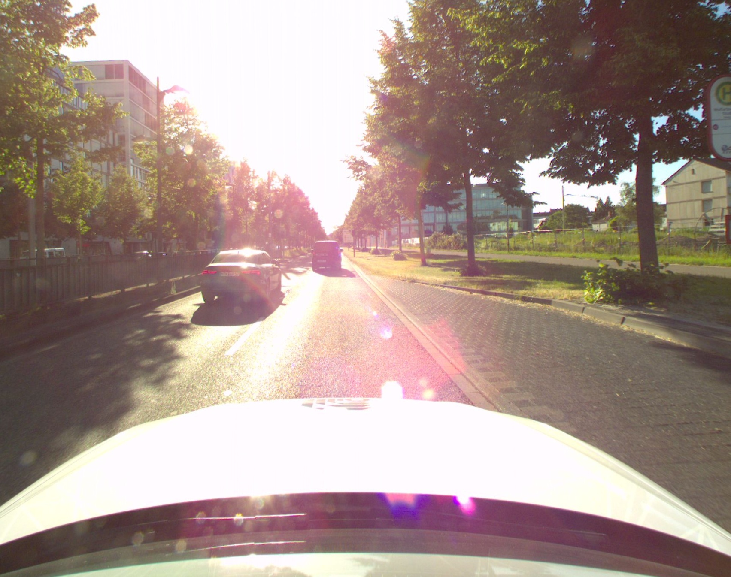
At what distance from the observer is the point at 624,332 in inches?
263

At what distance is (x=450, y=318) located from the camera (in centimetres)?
829

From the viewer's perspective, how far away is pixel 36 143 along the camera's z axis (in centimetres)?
727

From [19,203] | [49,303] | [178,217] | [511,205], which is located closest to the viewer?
[49,303]

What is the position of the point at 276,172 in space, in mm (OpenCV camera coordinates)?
(-10365, -13185, 45938)

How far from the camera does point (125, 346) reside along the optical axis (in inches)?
249

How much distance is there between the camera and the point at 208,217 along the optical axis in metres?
53.1

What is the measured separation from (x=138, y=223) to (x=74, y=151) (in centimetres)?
5248

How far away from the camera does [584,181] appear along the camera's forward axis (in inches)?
375

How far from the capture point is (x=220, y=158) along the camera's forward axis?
59.4 feet

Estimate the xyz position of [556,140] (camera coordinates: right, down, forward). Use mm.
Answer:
(4061, -3158, 9030)

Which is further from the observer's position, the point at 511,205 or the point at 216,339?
the point at 511,205

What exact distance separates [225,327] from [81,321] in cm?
268

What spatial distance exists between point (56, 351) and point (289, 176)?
172 feet

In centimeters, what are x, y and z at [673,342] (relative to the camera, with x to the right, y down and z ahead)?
(399, 67, 593)

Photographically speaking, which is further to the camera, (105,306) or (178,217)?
(178,217)

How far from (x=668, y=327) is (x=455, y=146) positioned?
43.0 feet

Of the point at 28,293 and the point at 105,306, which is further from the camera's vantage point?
the point at 105,306

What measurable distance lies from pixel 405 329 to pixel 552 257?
84.8 feet

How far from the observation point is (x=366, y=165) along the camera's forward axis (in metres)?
27.7

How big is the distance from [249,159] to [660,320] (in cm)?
2566

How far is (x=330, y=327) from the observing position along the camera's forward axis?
7.88 m

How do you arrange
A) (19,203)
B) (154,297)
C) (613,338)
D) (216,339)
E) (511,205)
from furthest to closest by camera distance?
(19,203)
(511,205)
(154,297)
(216,339)
(613,338)
